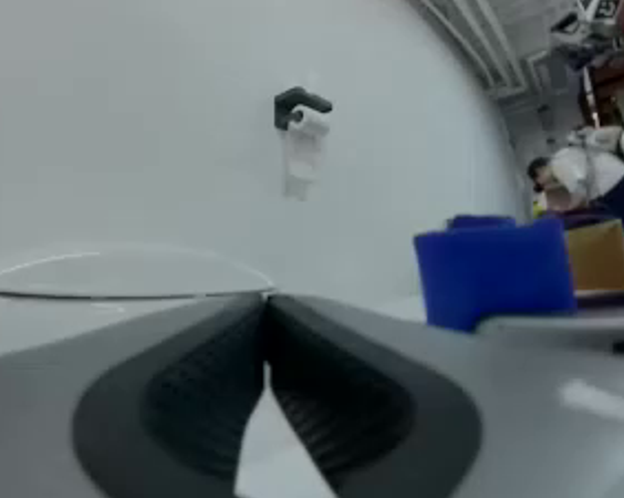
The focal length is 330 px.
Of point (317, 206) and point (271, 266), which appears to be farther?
point (317, 206)

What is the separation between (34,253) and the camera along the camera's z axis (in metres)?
0.46

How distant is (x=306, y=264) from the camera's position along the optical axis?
977mm

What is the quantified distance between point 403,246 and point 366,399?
1.43 meters

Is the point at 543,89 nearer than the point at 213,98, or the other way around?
the point at 213,98

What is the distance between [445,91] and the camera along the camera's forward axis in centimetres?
225.9

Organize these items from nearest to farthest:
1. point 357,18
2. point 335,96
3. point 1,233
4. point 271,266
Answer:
point 1,233 < point 271,266 < point 335,96 < point 357,18

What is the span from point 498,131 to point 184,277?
4485 mm

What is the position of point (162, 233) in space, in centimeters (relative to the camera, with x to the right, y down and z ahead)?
(-29.8, -1.9, 64.4)

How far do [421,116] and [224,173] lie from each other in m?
1.43

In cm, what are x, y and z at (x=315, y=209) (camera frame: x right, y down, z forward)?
(1.1, -11.7, 101.6)

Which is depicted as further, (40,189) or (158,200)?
(158,200)

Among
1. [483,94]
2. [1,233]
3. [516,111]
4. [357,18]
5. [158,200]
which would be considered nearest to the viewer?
[1,233]

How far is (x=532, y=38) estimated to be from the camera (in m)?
3.04

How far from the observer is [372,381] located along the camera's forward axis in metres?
0.08

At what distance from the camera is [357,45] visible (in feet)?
4.32

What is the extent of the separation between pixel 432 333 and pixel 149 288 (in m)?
0.31

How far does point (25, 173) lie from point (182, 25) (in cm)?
51.9

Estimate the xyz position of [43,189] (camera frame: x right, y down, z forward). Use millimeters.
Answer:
(-455, -71, 461)

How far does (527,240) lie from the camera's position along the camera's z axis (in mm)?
154

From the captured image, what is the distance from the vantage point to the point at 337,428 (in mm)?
96

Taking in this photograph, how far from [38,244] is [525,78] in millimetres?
5090

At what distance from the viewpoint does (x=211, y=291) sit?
15.26 inches
